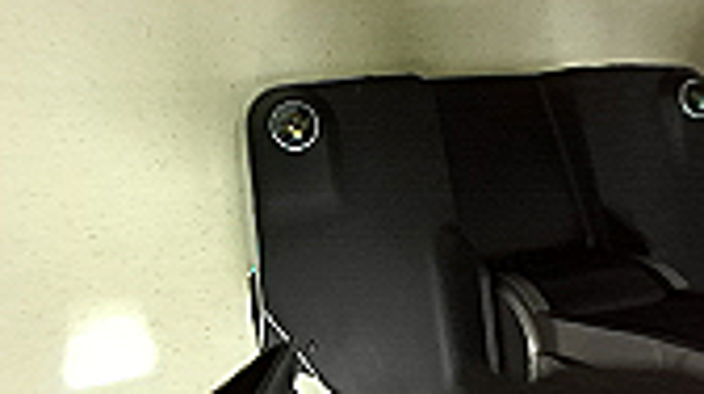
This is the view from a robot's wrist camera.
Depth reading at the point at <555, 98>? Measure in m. about 0.519m
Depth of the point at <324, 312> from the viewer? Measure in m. about 0.413m
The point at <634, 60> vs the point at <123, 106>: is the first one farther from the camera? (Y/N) Y
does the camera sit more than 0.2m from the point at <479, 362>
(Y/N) Y
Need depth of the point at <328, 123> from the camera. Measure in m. about 0.442m
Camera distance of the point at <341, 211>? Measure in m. about 0.432m
